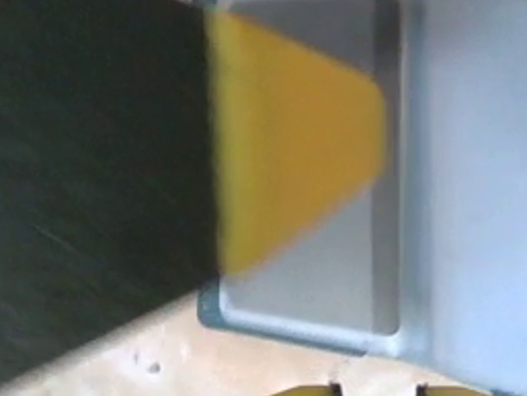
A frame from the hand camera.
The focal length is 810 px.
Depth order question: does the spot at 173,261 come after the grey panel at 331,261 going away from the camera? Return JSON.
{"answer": false}

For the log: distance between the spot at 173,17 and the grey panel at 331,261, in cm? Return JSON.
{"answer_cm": 12}

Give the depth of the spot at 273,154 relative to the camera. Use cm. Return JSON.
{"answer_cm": 11}

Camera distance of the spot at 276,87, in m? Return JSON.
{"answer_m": 0.11}

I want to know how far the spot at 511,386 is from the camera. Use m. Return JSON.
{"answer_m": 0.18}

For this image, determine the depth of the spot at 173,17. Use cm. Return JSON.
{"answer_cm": 10}

